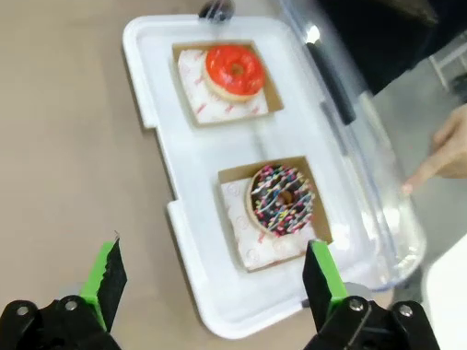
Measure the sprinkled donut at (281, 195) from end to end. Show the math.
Actual span ≈ 9.3 cm
Opposite edges: (276, 236), (283, 165)
Apparent span = √((283 − 276)² + (236 − 165)²) = 71 px
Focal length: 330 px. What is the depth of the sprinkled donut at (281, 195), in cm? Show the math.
Distance = focal length × actual span / apparent span = 330 × 9.3 / 71 = 43.2 cm
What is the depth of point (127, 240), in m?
0.378
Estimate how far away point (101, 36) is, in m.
0.463
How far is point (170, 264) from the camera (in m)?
0.384
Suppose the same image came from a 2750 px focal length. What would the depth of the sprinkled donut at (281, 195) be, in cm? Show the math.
Distance = focal length × actual span / apparent span = 2750 × 9.3 / 71 = 360.2 cm
